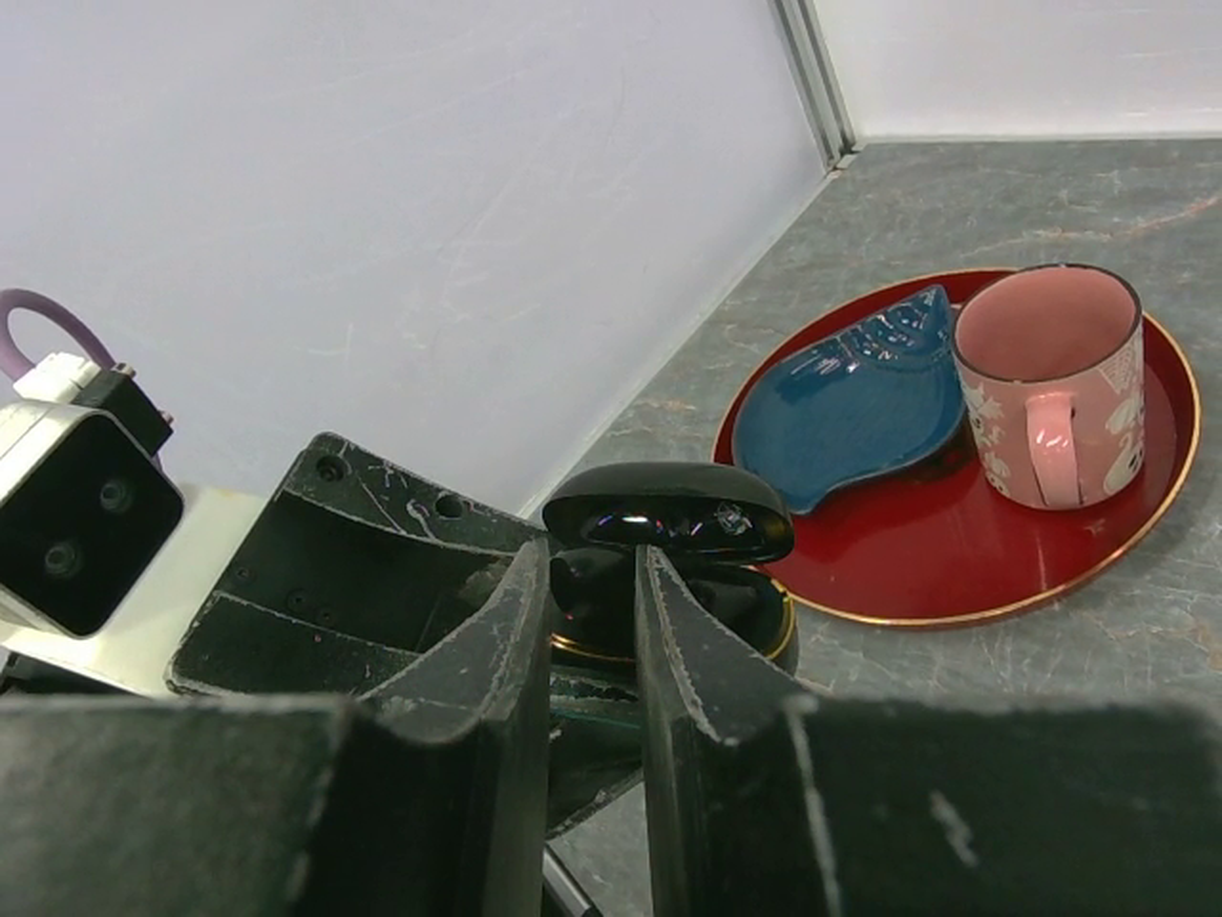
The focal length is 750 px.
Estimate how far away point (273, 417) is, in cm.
59.5
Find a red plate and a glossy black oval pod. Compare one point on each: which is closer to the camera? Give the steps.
Red plate: at (913, 549), depth ≈ 46.8 cm
Glossy black oval pod: at (707, 511), depth ≈ 15.1 cm
Depths: 15.1 < 46.8
Answer: glossy black oval pod
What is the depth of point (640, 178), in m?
0.730
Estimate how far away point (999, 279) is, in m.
0.412
